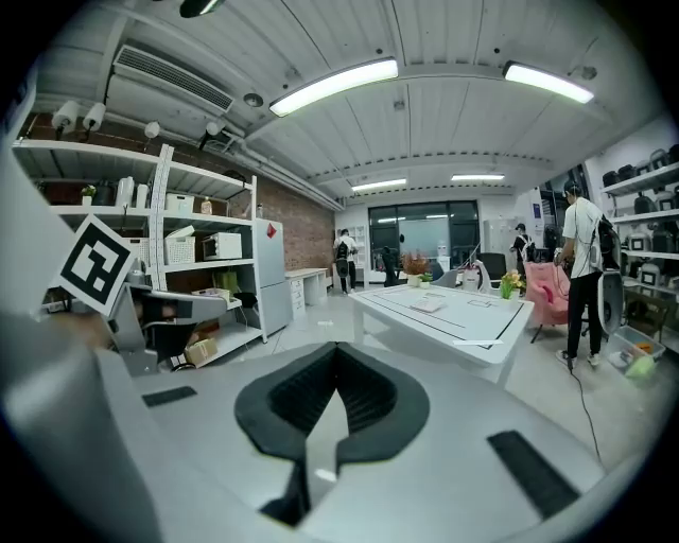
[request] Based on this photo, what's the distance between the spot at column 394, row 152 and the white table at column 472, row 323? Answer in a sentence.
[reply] The Euclidean distance from the spot at column 394, row 152 to the white table at column 472, row 323 measures 3.11m.
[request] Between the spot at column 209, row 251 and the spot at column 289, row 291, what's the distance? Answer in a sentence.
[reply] Between the spot at column 209, row 251 and the spot at column 289, row 291, the distance is 1.21m.
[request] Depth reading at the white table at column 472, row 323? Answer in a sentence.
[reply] The distance from the camera to the white table at column 472, row 323 comes out to 0.42m.
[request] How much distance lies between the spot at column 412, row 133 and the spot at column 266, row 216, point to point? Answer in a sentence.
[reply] A straight line from the spot at column 412, row 133 to the spot at column 266, row 216 would be 2.74m long.
